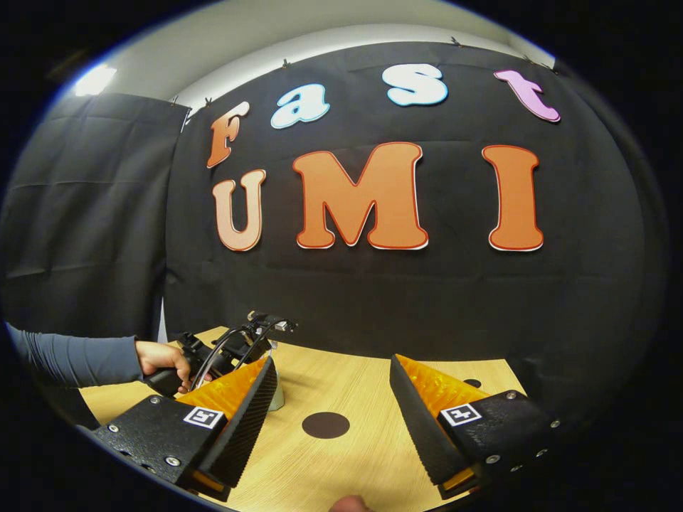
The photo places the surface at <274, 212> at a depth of 25.6 inches.
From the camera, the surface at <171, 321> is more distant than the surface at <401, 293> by 10.8 inches.
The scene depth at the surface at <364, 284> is 22.9 inches.
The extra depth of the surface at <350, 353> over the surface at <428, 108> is 8.1 inches.
